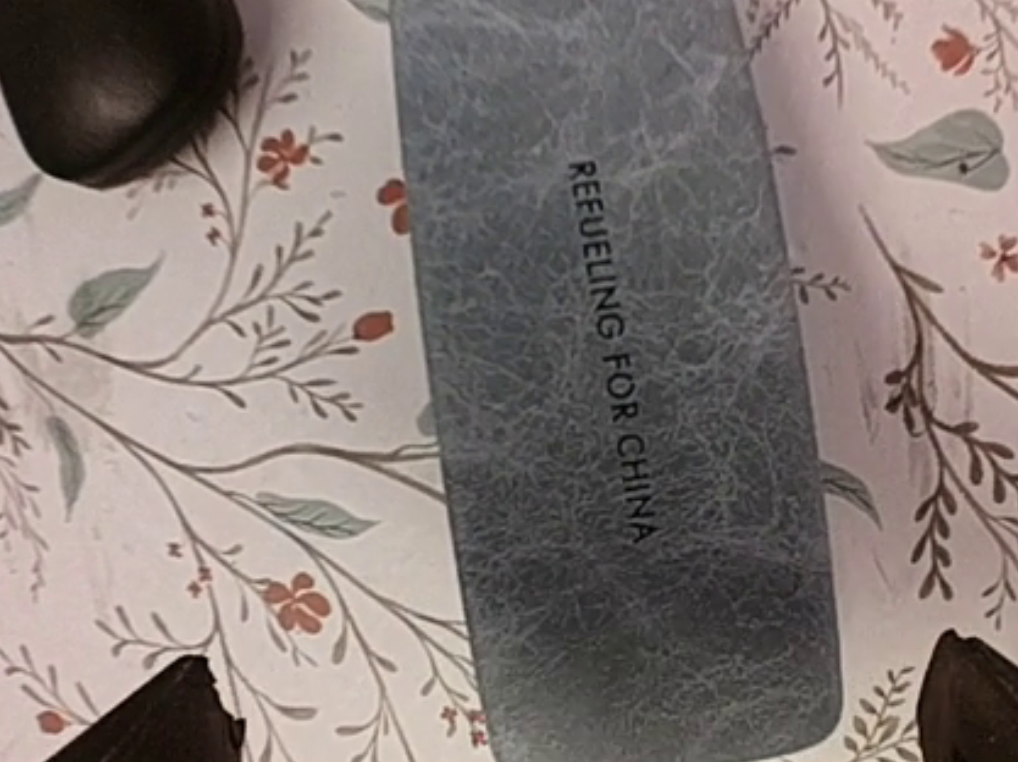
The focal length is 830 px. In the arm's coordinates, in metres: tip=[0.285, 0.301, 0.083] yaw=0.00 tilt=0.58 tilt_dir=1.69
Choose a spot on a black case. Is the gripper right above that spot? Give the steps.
Black case: pixel (106, 3)
Going straight down, the gripper lands at: (597, 618)
Gap right in the picture ≈ -0.106 m
Gap up in the picture ≈ 0.125 m
Picture right, in the arm's axes = (cos(yaw), sin(yaw)) = (cos(0.00), sin(0.00)) = (1.000, 0.000)
Picture up, in the arm's axes = (-sin(yaw), cos(yaw)) = (0.000, 1.000)
Move = gap right × picture right + gap up × picture up = -0.106 × (1.000, 0.000) + 0.125 × (0.000, 1.000) = (-0.106, 0.125) m
Goal = tip + move = (0.285, 0.301) + (-0.106, 0.125) = (0.179, 0.426) m
Length of the move = √((-0.106)² + 0.125²) = 0.164 m
Lined up (within 0.02 m)? 0.164 ≥ 0.02, so no
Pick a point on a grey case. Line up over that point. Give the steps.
Grey case: pixel (604, 296)
Going straight down, the gripper lands at: (597, 618)
Gap right in the picture ≈ 0.002 m
Gap up in the picture ≈ 0.056 m
Picture right, in the arm's axes = (cos(yaw), sin(yaw)) = (cos(0.00), sin(0.00)) = (1.000, 0.000)
Picture up, in the arm's axes = (-sin(yaw), cos(yaw)) = (0.000, 1.000)
Move = gap right × picture right + gap up × picture up = 0.002 × (1.000, 0.000) + 0.056 × (0.000, 1.000) = (0.002, 0.056) m
Goal = tip + move = (0.285, 0.301) + (0.002, 0.056) = (0.287, 0.357) m
Length of the move = √(0.002² + 0.056²) = 0.056 m
Already lined up (within 0.02 m)? 0.056 ≥ 0.02, so no
